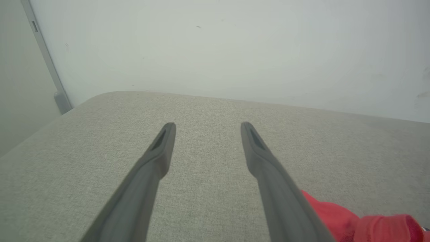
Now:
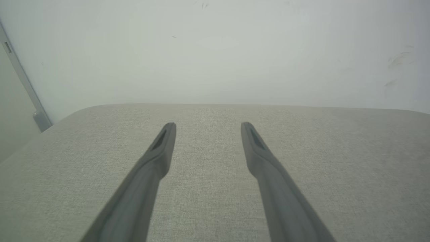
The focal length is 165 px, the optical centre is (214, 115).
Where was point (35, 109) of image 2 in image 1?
[56, 90]
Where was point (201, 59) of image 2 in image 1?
[225, 52]
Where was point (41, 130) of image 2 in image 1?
[61, 111]
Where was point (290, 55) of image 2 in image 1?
[320, 55]
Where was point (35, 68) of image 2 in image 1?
[59, 49]
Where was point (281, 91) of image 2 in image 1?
[304, 93]
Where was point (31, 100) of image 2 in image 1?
[53, 80]
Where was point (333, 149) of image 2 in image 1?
[366, 160]
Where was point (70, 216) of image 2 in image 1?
[93, 203]
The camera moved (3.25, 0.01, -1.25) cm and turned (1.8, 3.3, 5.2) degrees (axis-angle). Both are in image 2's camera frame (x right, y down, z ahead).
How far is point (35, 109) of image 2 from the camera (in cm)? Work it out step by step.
Match in image 1: (56, 90)
Lens distortion: too large to triangulate
Estimated depth ≈ 70.3 cm
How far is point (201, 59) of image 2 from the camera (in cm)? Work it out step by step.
Match in image 1: (225, 52)
Lens distortion: small
With the camera's turn undone = (225, 52) rotated by (-1.8, -3.3, -5.2) degrees = (210, 58)
Parallax in x = 210 - 201 = 9 px, too small to triangulate
Estimated depth ≈ 60.2 cm
